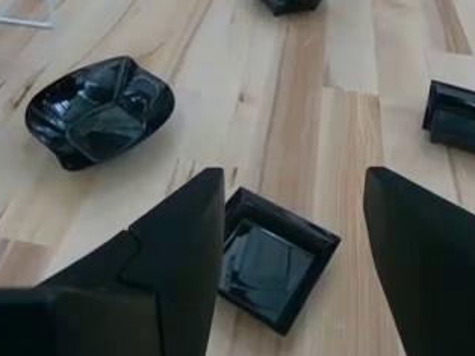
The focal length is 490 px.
**Question:** depth of the glossy black plate near (103, 108)
(Unit: cm)
**Answer:** ~30.2cm

**Question:** Looking at the picture, what's the actual width of the glossy black plate near (103, 108)? (Unit: cm)
**Answer:** ~8.3cm

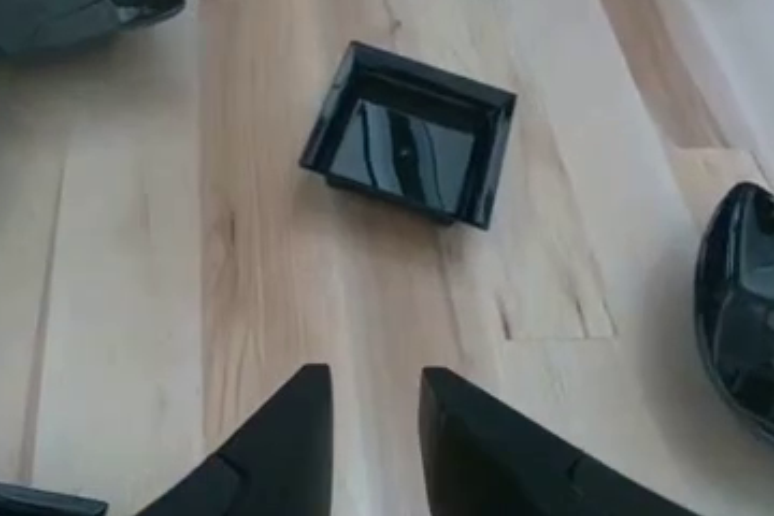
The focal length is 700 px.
**Question:** depth of the square glossy black mini plate near (411, 127)
(Unit: cm)
**Answer:** ~24.7cm

**Question:** Looking at the picture, what's the actual width of the square glossy black mini plate near (411, 127)? (Unit: cm)
**Answer:** ~6.3cm

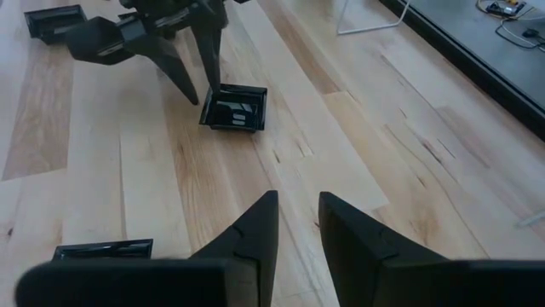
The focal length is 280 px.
**Question:** depth of the glossy black mini plate near (233, 110)
(Unit: cm)
**Answer:** ~29.2cm

**Question:** Looking at the picture, what's the actual width of the glossy black mini plate near (233, 110)? (Unit: cm)
**Answer:** ~6.3cm

